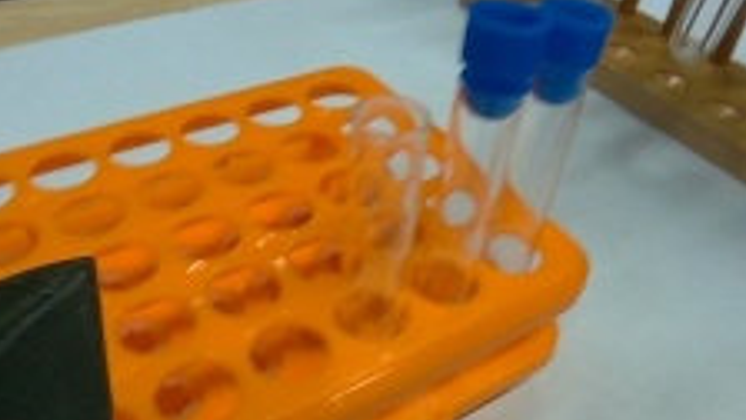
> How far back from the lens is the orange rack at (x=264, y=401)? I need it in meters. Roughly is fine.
~0.15 meters.
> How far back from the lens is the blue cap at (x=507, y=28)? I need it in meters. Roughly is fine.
~0.13 meters.
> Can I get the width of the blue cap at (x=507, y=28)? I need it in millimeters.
~15 millimeters.
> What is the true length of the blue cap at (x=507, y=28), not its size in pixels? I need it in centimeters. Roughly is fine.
~2 centimeters.
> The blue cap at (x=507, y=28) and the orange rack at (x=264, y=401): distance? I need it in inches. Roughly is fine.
~4 inches.
